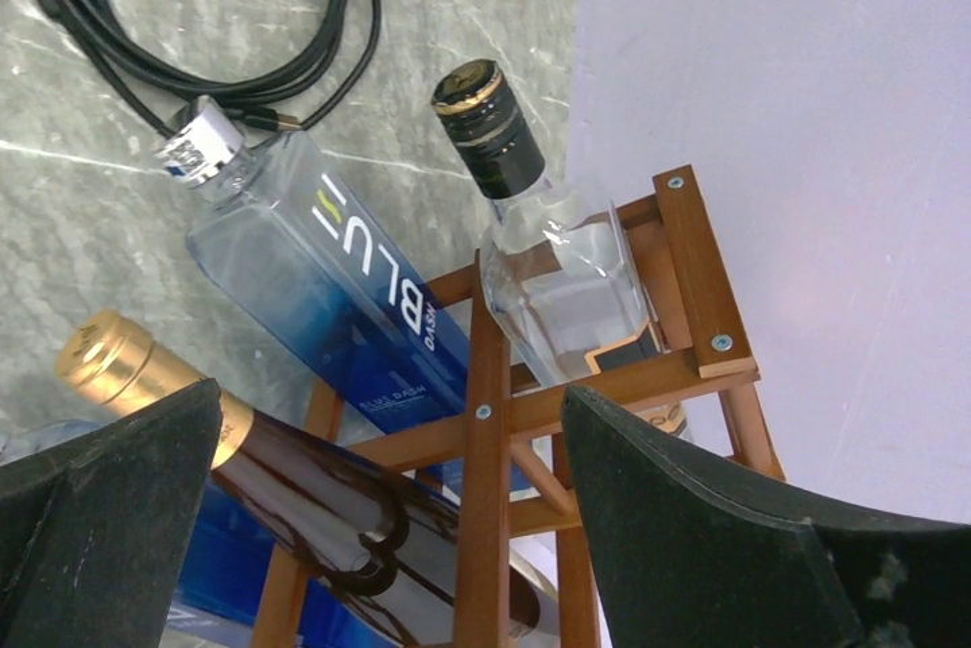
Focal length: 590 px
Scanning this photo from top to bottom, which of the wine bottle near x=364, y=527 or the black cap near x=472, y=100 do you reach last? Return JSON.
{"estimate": "the wine bottle"}
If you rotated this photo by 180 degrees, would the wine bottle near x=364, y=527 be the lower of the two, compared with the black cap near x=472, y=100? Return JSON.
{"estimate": "no"}
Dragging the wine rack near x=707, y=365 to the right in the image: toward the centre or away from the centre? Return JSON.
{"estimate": "away from the centre"}
